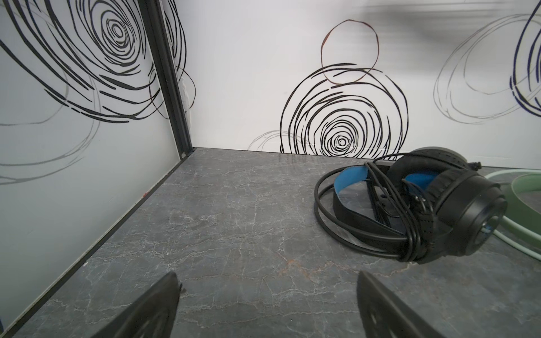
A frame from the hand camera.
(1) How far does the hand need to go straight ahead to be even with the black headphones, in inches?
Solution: ~4.3in
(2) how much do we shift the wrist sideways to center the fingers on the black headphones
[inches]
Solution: right: 8.0in
